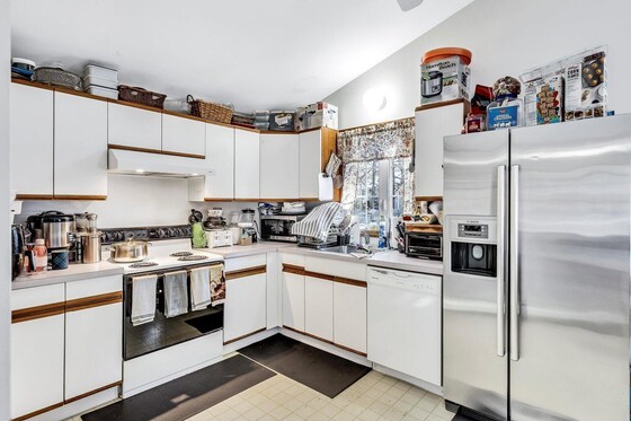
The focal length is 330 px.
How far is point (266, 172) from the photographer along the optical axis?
144 inches

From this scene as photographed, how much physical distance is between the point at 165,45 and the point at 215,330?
2356mm

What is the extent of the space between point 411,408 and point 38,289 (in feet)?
8.14

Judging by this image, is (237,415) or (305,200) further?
(305,200)

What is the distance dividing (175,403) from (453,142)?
2.62m

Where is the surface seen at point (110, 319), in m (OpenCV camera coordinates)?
(-1.40, 0.75, 2.31)

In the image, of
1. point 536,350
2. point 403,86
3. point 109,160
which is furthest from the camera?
point 403,86

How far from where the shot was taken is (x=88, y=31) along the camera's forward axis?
7.49 feet

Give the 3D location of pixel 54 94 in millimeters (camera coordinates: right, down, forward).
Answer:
(-1817, -814, 2347)

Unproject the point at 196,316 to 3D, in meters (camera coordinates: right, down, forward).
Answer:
(-0.97, 0.86, 2.73)

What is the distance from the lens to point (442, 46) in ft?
9.49

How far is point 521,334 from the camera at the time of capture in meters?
1.87

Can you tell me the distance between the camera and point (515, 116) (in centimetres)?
199

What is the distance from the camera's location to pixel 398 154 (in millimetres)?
3116

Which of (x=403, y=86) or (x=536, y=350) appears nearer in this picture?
(x=536, y=350)

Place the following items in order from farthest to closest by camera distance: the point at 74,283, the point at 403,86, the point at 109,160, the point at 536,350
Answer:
the point at 403,86 > the point at 109,160 > the point at 74,283 > the point at 536,350

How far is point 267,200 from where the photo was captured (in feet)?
12.2

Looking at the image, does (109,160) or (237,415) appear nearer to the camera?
(237,415)

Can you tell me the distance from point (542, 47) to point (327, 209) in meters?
2.23

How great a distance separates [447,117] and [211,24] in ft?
6.41

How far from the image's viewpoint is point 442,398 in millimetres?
2303

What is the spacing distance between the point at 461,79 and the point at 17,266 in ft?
10.9

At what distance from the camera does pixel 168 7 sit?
7.41ft
